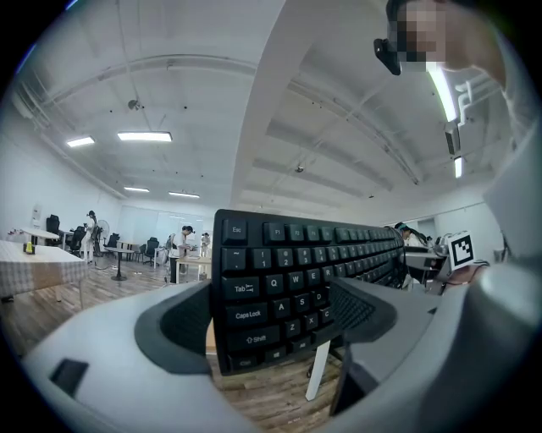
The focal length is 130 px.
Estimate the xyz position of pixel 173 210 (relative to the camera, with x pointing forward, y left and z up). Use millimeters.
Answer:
(4937, 4440, 302)

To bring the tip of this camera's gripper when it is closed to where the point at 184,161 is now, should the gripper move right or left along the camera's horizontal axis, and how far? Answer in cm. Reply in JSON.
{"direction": "left", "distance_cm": 288.1}

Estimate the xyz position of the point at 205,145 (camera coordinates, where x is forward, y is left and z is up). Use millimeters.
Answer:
(2994, 1801, 1949)

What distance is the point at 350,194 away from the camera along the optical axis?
520.0cm

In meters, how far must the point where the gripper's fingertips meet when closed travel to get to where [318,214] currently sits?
8.257

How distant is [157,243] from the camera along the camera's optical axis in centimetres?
416.6

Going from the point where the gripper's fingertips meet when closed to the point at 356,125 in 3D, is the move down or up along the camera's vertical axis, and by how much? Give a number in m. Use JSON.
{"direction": "up", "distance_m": 1.760}

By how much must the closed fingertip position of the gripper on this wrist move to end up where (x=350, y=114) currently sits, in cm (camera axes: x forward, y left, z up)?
(146.1, -130.4, 175.9)

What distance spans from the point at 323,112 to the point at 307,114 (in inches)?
12.06

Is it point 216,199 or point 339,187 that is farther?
point 216,199

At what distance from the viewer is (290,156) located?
3479 millimetres

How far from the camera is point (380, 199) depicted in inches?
185.80

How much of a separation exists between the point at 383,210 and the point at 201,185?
8240 mm

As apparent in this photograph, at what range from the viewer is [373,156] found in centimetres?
272.6

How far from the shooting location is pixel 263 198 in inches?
244.67

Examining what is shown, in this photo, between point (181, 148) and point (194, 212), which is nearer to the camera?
point (181, 148)

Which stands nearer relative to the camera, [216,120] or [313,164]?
[216,120]

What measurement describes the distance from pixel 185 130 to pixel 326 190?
5.458 m

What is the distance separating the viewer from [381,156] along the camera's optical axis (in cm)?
265.7

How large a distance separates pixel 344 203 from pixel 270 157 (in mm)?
4963

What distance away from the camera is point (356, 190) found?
5.094 m

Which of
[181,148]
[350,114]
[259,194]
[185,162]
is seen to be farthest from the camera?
[259,194]

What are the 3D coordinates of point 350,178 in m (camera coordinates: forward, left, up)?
(4.254, -2.979, 1.438)

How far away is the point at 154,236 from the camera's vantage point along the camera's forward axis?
4.276m

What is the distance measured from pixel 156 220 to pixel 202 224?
2.144 meters

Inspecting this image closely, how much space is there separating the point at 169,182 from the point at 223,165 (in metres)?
2.977

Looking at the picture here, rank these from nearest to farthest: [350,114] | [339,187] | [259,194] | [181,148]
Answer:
[350,114] → [181,148] → [339,187] → [259,194]
